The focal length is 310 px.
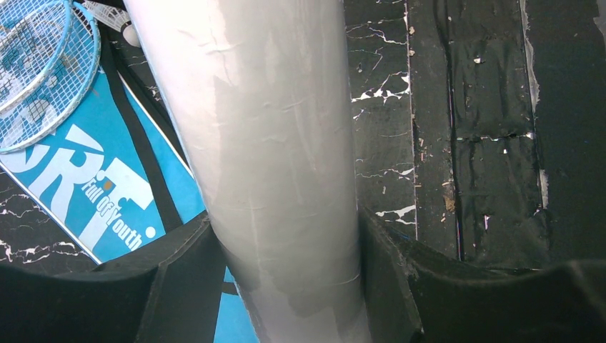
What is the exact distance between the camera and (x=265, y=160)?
0.276 feet

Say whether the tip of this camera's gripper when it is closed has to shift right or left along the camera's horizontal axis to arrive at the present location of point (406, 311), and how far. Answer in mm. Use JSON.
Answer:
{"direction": "right", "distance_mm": 30}

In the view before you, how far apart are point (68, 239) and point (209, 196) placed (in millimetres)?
387

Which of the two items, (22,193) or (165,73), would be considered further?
(22,193)

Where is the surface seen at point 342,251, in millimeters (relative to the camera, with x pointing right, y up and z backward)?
(16, -26, -106)

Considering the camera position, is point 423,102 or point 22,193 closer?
point 423,102

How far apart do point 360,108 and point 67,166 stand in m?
0.365

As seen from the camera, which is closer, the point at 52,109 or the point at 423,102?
the point at 423,102

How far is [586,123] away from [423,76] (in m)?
0.136

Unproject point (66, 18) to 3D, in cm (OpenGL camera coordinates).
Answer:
(-30.5, 20.8, -40.6)

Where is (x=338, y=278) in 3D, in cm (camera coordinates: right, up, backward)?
(1.4, -3.6, -10.9)

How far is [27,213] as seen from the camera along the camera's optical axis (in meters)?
0.406

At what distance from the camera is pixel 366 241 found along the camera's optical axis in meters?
0.119

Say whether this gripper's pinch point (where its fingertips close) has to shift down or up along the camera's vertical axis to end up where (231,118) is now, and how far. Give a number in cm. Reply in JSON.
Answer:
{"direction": "up", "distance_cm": 3.2}

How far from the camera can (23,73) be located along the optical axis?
0.438 meters

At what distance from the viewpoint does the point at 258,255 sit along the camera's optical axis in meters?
0.099

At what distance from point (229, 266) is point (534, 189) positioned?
0.265m

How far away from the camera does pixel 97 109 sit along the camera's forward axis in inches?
15.31

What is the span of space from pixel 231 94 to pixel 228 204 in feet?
0.109

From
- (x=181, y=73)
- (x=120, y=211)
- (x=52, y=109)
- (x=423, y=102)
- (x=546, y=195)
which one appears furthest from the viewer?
(x=52, y=109)

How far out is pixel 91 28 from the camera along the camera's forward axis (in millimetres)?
409

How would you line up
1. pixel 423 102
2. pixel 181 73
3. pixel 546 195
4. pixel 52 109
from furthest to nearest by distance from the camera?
pixel 52 109
pixel 423 102
pixel 546 195
pixel 181 73

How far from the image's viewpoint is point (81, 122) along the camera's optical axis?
39.3 centimetres

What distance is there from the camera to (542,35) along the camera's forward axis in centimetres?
27.4

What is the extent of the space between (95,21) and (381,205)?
435mm

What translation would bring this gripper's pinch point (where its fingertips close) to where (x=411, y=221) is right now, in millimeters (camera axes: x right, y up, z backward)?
(104, -24, -126)

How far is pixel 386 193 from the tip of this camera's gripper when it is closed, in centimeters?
16.1
